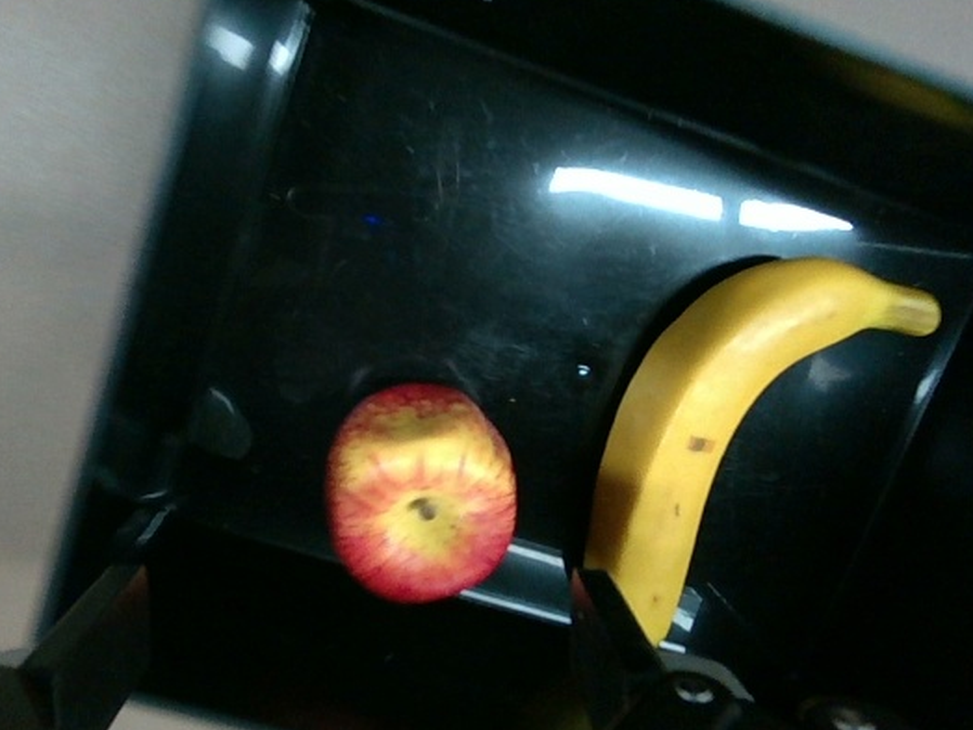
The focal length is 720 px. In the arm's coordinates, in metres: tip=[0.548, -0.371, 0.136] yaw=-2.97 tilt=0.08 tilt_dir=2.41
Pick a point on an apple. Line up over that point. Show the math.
Apple: at (422, 476)
Spot straight below the gripper: (362, 488)
Error right in the picture ≈ 0.020 m
Error up in the picture ≈ 0.005 m
Picture right, in the arm's axes = (cos(yaw), sin(yaw)) = (cos(-2.97), sin(-2.97)) = (-0.985, -0.171)
Picture up, in the arm's axes = (-sin(yaw), cos(yaw)) = (0.171, -0.985)
Move = error right × picture right + error up × picture up = 0.020 × (-0.985, -0.171) + 0.005 × (0.171, -0.985) = (-0.019, -0.008) m
New position = tip + move = (0.548, -0.371) + (-0.019, -0.008) = (0.529, -0.379) m
Length of the move = √((-0.019)² + (-0.008)²) = 0.021 m
Lined up before moving (within 0.02 m)? 0.021 ≥ 0.02, so no
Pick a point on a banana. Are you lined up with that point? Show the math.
Banana: at (777, 311)
Spot straight below the gripper: (362, 488)
Error right in the picture ≈ 0.154 m
Error up in the picture ≈ 0.053 m
Picture right, in the arm's axes = (cos(yaw), sin(yaw)) = (cos(-2.97), sin(-2.97)) = (-0.985, -0.171)
Picture up, in the arm's axes = (-sin(yaw), cos(yaw)) = (0.171, -0.985)
Move = error right × picture right + error up × picture up = 0.154 × (-0.985, -0.171) + 0.053 × (0.171, -0.985) = (-0.143, -0.079) m
New position = tip + move = (0.548, -0.371) + (-0.143, -0.079) = (0.405, -0.450) m
Length of the move = √((-0.143)² + (-0.079)²) = 0.163 m
Lined up (within 0.02 m)? 0.163 ≥ 0.02, so no
